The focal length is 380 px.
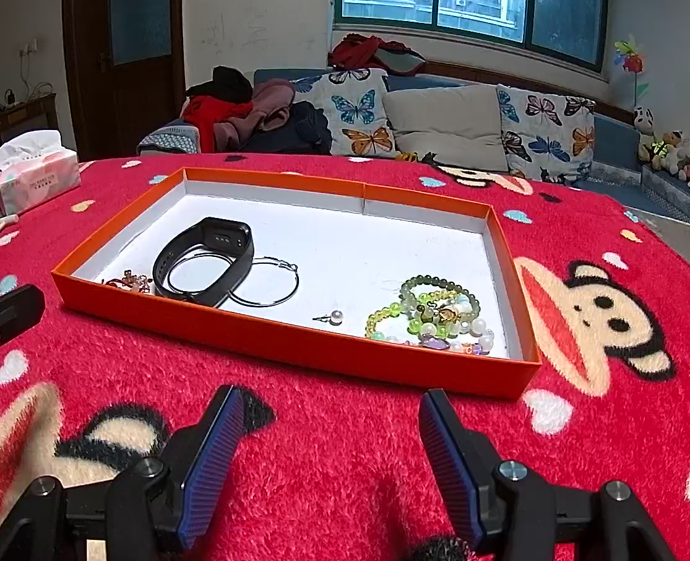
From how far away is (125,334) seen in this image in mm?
202

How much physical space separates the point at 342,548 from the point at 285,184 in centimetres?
29.7

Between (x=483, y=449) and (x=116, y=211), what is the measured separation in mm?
396

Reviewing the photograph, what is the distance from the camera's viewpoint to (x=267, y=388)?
0.18 meters

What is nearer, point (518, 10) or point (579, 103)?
point (579, 103)

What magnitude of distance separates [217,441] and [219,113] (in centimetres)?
149.6

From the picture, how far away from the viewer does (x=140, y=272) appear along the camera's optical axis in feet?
0.82

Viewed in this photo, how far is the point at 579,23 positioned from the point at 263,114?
256.3 centimetres

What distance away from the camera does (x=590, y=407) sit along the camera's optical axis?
17.8 centimetres

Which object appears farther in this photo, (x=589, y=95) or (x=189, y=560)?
(x=589, y=95)

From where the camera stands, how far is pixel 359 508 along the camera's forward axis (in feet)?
0.44

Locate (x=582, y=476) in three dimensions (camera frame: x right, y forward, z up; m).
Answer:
(0.118, 0.142, -0.094)

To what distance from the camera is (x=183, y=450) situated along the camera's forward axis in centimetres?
7.7

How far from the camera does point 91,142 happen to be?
2.00m

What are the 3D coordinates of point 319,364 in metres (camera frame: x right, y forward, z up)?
(-0.013, 0.190, -0.043)

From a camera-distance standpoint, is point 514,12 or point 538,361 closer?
point 538,361

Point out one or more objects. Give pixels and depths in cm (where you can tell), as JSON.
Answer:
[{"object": "tissue pack", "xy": [34, 177], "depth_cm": 34.7}, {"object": "small red charm", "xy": [129, 282]}, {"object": "black smart band", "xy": [207, 267]}, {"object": "orange tray", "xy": [278, 344], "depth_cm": 18.6}, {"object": "pearl stud", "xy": [335, 317], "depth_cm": 22.6}, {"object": "silver hoop", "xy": [265, 282]}]

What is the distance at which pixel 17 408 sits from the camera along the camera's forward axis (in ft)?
0.47
